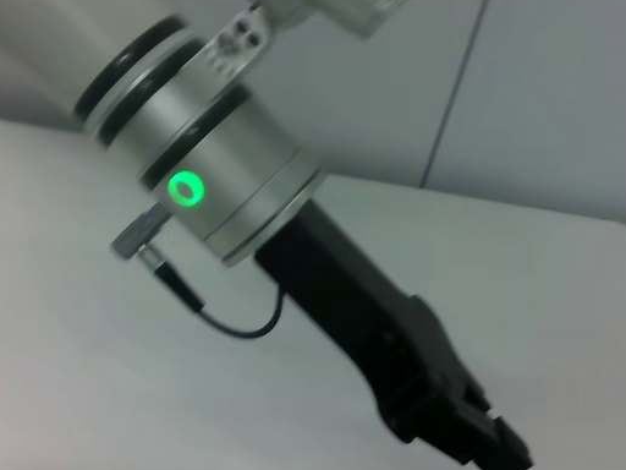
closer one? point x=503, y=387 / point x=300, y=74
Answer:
Point x=503, y=387
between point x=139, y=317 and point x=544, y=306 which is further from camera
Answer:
Point x=544, y=306
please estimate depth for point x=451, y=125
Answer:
621 millimeters
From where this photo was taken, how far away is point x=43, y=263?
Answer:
472 millimeters
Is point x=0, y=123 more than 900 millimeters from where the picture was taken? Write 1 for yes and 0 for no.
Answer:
0
